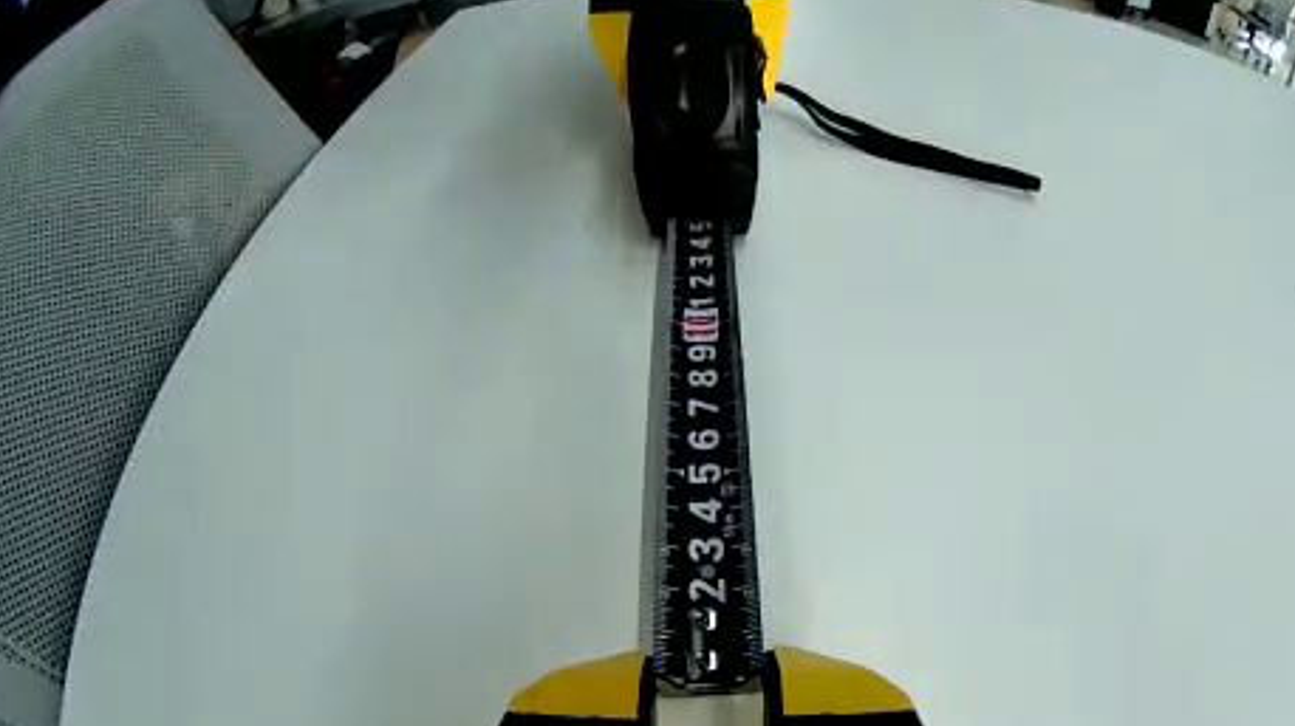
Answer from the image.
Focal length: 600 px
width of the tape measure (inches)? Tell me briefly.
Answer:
I'd put it at 0.9 inches.
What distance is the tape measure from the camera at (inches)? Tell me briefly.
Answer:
The depth is 5.1 inches.
